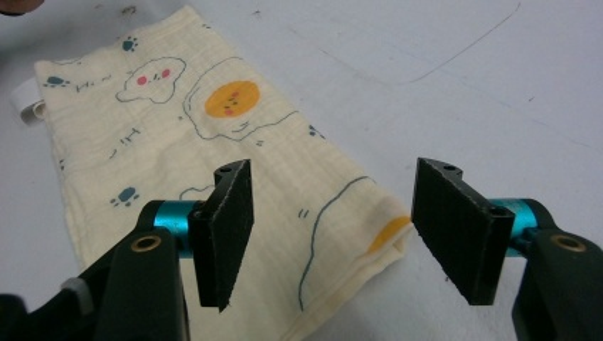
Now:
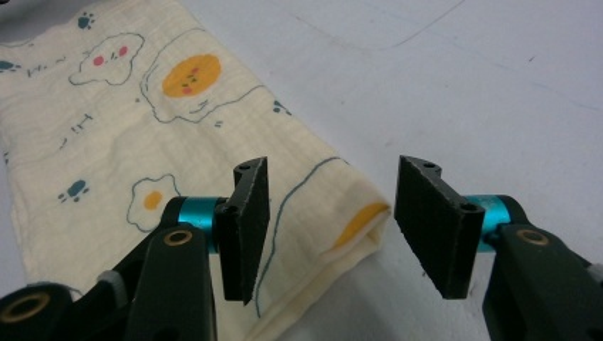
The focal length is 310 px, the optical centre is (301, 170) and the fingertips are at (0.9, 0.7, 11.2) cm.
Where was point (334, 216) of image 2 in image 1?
[365, 226]
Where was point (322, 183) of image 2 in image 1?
[353, 199]
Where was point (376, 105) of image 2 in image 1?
[396, 133]
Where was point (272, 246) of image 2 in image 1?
[311, 251]
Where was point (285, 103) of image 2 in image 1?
[317, 127]
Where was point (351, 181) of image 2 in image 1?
[380, 197]
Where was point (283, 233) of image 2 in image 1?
[321, 240]
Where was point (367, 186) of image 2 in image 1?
[394, 202]
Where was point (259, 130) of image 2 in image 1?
[297, 150]
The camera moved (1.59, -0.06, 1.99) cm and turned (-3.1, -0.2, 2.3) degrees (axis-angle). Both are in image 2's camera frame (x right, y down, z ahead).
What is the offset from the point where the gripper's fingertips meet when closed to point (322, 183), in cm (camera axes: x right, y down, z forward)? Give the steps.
In image 1: (353, 199)
Lens distortion: small
With the camera's turn undone = (353, 199) rotated by (3.1, 0.2, -2.3) degrees = (355, 180)
Parallax in x = 355 − 322 = 33 px
Pixels from centre = 355 − 301 = 54 px
Depth = (focal length × move right − pixels from centre × move ahead) ÷ parallax = (310 × 1.59 − 54 × 1.99) ÷ 33 = (492.9 − 107.46) ÷ 33 = 385.44 ÷ 33 = 11.7 cm
Right of the camera = (x − centre x) × depth ÷ focal length = (322 − 301) × 11.7 ÷ 310 = 0.8 cm
Down from the camera = (y − centre y) × depth ÷ focal length = (183 − 170) × 11.7 ÷ 310 = 0.5 cm
From the fingertips = (right, down, depth) − fingertips = (0.8, 0.5, 11.7) − (0.9, 0.7, 11.2) = (-0.1, -0.2, 0.5) cm
Between the fingers? yes
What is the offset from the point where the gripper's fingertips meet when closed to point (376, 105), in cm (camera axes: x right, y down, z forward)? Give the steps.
In image 1: (396, 133)
Lens distortion: small
With the camera's turn undone = (396, 133) rotated by (3.1, 0.2, -2.3) degrees = (396, 112)
Parallax in x = 396 − 376 = 20 px
Pixels from centre = 396 − 301 = 95 px
Depth = (focal length × move right − pixels from centre × move ahead) ÷ parallax = (310 × 1.59 − 95 × 1.99) ÷ 20 = (492.9 − 189.05) ÷ 20 = 303.85 ÷ 20 = 15.2 cm
Right of the camera = (x − centre x) × depth ÷ focal length = (376 − 301) × 15.2 ÷ 310 = 3.7 cm
Down from the camera = (y − centre y) × depth ÷ focal length = (105 − 170) × 15.2 ÷ 310 = -3.2 cm
From the fingertips = (right, down, depth) − fingertips = (3.7, -3.2, 15.2) − (0.9, 0.7, 11.2) = (2.8, -3.9, 4.0) cm
Between the fingers? no
